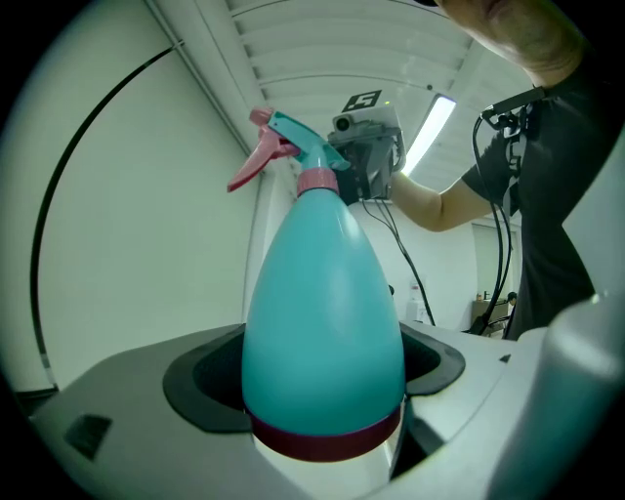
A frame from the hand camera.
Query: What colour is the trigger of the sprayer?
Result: Pinkish red
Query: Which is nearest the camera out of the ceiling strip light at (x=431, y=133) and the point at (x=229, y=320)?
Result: The ceiling strip light at (x=431, y=133).
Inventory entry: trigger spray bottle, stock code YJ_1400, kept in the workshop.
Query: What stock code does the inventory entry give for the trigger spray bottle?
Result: The stock code given is YJ_1400.
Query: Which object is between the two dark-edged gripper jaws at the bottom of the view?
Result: The spray bottle is between the gripper jaws.
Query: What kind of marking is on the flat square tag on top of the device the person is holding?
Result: A blocky black-and-white pattern
